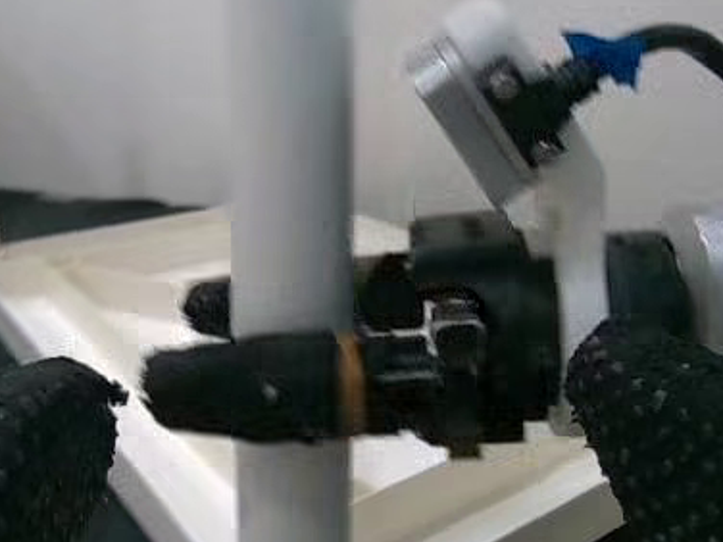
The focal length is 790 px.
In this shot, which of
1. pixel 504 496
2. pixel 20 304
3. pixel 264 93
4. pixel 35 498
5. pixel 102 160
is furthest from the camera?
pixel 102 160

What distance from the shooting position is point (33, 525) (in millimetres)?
71

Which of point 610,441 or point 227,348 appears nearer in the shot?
point 610,441

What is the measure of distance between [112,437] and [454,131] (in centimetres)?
11.2

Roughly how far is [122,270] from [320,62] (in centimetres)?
38.9

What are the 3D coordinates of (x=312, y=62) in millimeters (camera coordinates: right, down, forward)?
(-11, -46, 175)

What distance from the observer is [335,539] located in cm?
21.6

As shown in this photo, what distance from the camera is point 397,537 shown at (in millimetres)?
286

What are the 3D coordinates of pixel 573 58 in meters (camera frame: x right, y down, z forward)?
(0.044, -0.045, 0.172)

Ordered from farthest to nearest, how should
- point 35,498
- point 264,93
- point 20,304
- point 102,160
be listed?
point 102,160 > point 20,304 > point 264,93 > point 35,498

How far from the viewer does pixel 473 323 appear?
0.605 feet

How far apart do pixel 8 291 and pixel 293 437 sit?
0.38 metres

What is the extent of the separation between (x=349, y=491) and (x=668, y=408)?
5.76 inches

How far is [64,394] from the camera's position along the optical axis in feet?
0.28

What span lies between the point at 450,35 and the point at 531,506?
0.20 meters

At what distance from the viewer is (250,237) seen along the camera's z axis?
0.611 feet

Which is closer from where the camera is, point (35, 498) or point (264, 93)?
point (35, 498)

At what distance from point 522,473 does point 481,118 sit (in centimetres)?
19.3

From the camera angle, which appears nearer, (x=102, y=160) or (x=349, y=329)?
(x=349, y=329)

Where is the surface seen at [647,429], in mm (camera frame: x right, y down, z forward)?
(30, 17, 85)

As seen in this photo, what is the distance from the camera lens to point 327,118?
0.18 metres

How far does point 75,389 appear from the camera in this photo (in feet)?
0.28

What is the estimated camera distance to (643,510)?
85 millimetres
